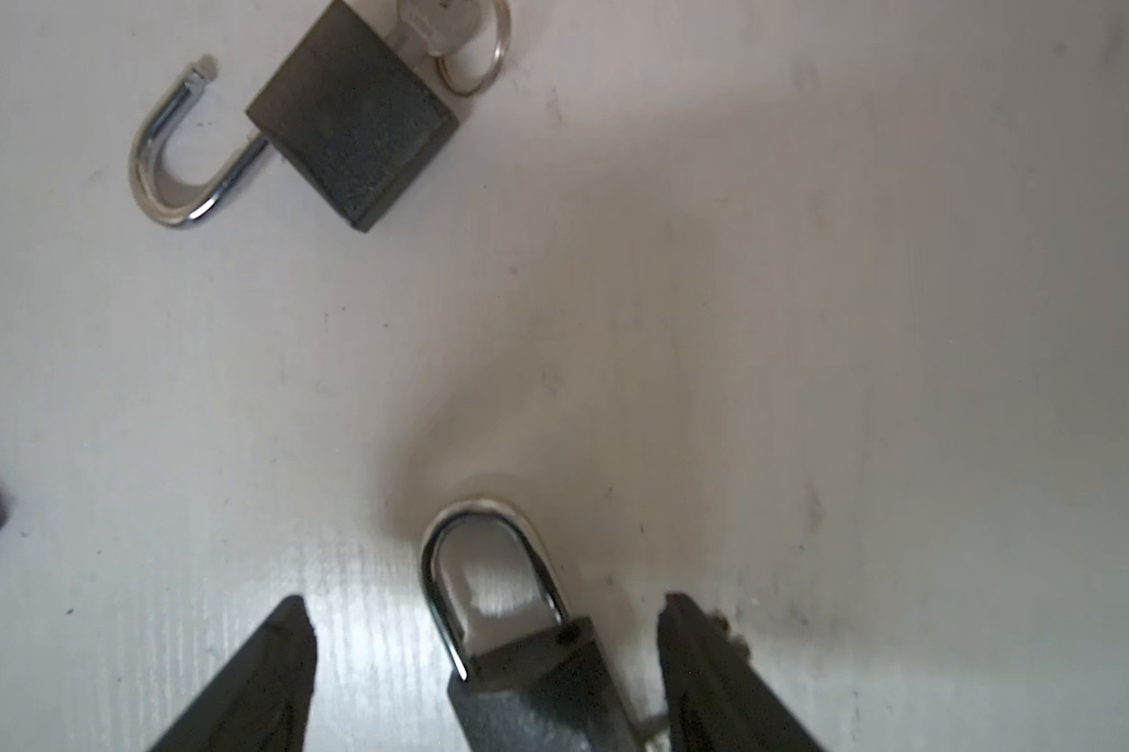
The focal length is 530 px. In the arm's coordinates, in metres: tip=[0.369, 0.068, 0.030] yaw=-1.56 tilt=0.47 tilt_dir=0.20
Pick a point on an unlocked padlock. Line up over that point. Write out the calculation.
Unlocked padlock: pixel (349, 111)
Going straight down, the gripper lands at: (489, 572)
Offset right in the image: about -0.025 m
Offset up in the image: about 0.087 m
Image right, in the arm's axes = (cos(yaw), sin(yaw)) = (cos(-1.56), sin(-1.56)) = (0.011, -1.000)
Image up, in the arm's axes = (-sin(yaw), cos(yaw)) = (1.000, 0.011)
Move = offset right * image right + offset up * image up = -0.025 * (0.011, -1.000) + 0.087 * (1.000, 0.011) = (0.087, 0.026) m
New position = tip + move = (0.369, 0.068) + (0.087, 0.026) = (0.456, 0.094) m
Length of the move = sqrt(0.087^2 + 0.026^2) = 0.091 m
Lined up to begin with (within 0.02 m)? 0.091 >= 0.02, so no
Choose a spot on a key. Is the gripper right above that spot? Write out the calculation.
Key: pixel (438, 19)
Going straight down, the gripper lands at: (489, 572)
Offset right in the image: about -0.009 m
Offset up in the image: about 0.106 m
Image right, in the arm's axes = (cos(yaw), sin(yaw)) = (cos(-1.56), sin(-1.56)) = (0.011, -1.000)
Image up, in the arm's axes = (-sin(yaw), cos(yaw)) = (1.000, 0.011)
Move = offset right * image right + offset up * image up = -0.009 * (0.011, -1.000) + 0.106 * (1.000, 0.011) = (0.106, 0.010) m
New position = tip + move = (0.369, 0.068) + (0.106, 0.010) = (0.475, 0.078) m
Length of the move = sqrt(0.106^2 + 0.010^2) = 0.106 m
Lined up (within 0.02 m)? 0.106 >= 0.02, so no
